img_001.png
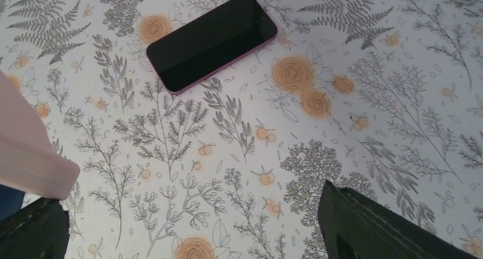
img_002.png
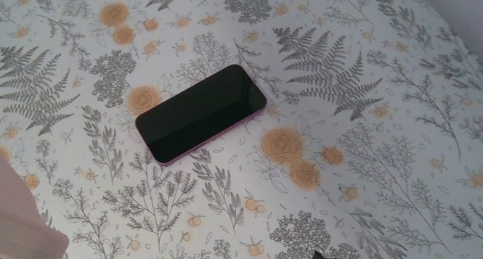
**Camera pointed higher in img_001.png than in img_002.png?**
no

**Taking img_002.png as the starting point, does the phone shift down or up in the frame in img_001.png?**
up

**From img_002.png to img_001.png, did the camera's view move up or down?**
down

